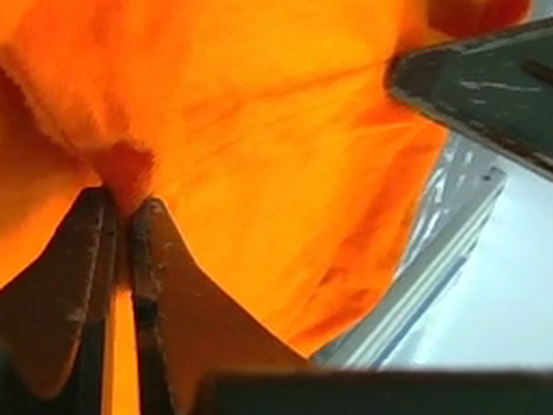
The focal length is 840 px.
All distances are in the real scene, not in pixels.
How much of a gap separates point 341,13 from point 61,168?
0.090 metres

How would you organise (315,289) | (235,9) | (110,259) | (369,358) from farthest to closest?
(369,358) > (315,289) > (235,9) > (110,259)

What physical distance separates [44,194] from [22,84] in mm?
26

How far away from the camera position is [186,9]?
0.147 m

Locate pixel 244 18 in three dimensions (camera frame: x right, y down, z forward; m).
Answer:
(-0.006, -0.038, 0.167)

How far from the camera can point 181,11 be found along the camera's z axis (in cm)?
14.6

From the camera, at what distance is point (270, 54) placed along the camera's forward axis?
0.609 ft

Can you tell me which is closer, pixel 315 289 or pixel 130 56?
pixel 130 56

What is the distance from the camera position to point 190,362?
76mm

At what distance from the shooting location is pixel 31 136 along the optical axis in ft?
0.430

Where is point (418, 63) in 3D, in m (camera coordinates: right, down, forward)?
(0.038, -0.040, 0.235)

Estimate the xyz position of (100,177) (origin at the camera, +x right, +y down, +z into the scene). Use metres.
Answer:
(-0.031, -0.005, 0.144)

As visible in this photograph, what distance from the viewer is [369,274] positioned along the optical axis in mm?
350

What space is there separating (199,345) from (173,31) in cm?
8.0

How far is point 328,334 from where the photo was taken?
0.347 m

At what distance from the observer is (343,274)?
13.27 inches

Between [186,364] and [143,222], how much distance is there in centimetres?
5.1

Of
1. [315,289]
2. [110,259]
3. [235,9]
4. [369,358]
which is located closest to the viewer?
[110,259]

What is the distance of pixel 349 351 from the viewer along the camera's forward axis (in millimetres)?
492

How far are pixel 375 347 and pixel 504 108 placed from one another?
13.18 inches

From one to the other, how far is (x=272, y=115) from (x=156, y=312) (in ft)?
0.388

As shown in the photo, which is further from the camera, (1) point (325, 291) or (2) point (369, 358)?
(2) point (369, 358)

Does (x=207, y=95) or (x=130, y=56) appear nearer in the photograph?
(x=130, y=56)
